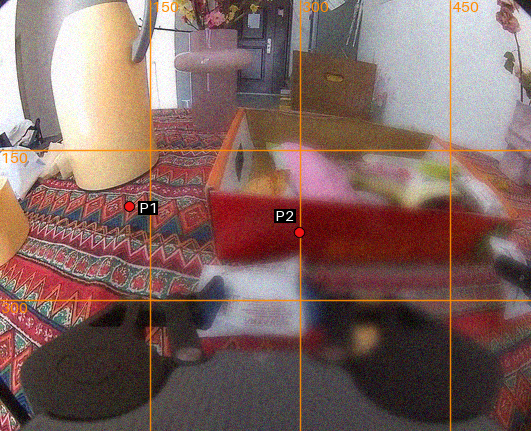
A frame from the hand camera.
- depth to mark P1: 25.6 cm
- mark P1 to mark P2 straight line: 19.7 cm
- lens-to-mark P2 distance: 17.5 cm
